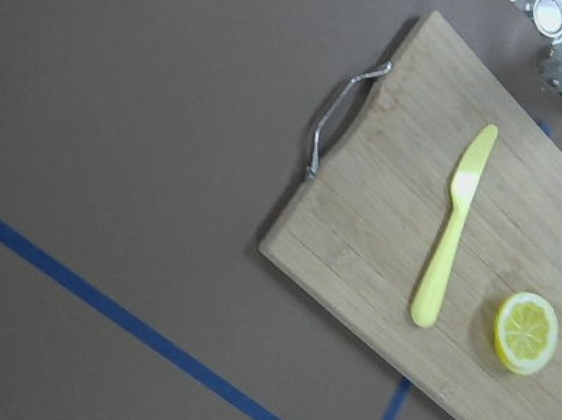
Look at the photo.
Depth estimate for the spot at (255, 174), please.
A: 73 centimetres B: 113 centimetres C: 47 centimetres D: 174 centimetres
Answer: C
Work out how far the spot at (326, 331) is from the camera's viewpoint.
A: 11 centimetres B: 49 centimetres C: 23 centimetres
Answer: B
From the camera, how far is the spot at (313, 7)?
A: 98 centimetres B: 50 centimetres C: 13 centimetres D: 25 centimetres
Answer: B
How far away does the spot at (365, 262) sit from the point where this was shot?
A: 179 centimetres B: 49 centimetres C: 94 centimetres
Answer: B
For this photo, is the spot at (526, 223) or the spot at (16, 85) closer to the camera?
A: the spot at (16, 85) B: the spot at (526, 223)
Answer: A
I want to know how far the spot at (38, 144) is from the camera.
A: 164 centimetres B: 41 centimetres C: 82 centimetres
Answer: B
